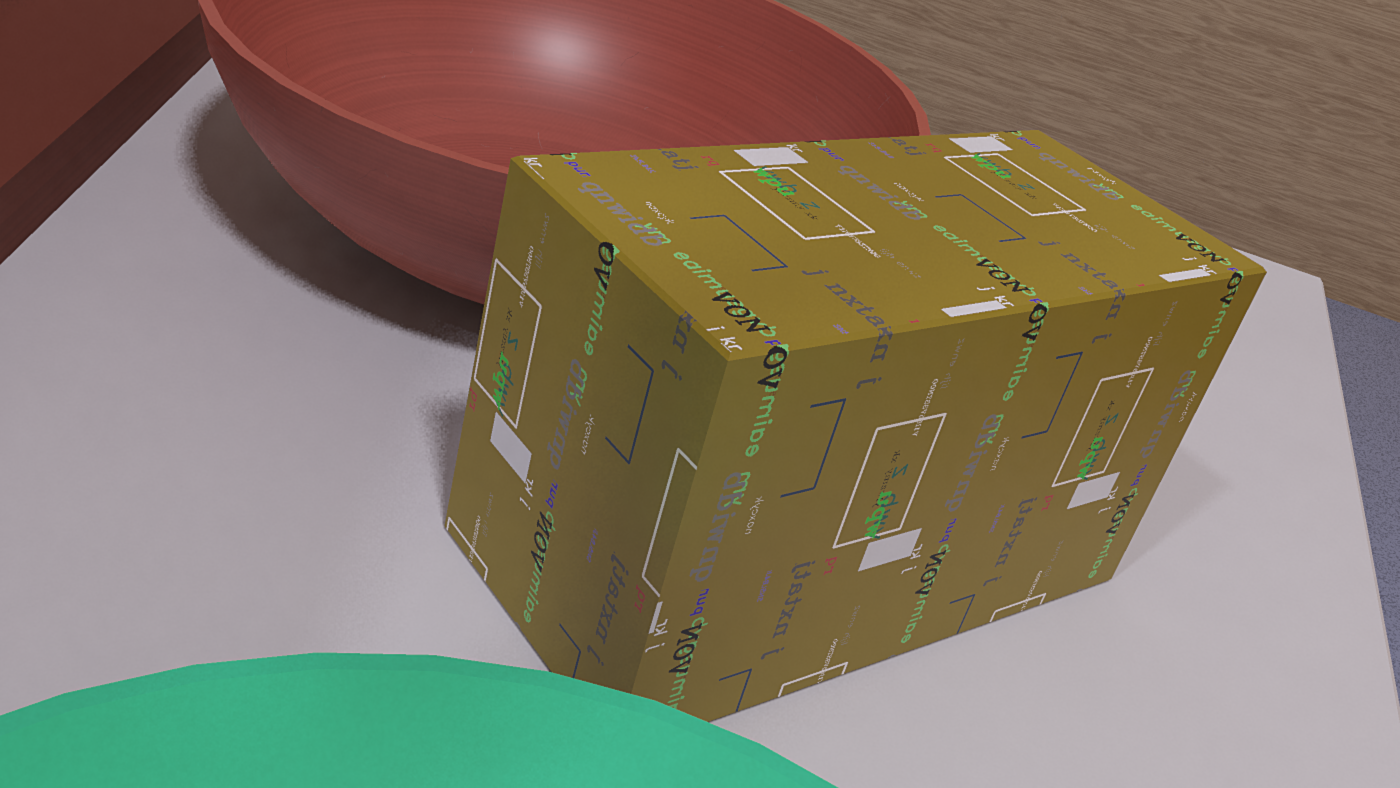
Between the bowl seen at [520, 101] and the box seen at [821, 399], the one that comes first in depth is the box.
The scene depth at the spot at pixel [1296, 37] is 243 cm.
The spot at pixel [178, 180] is at a depth of 35 cm.
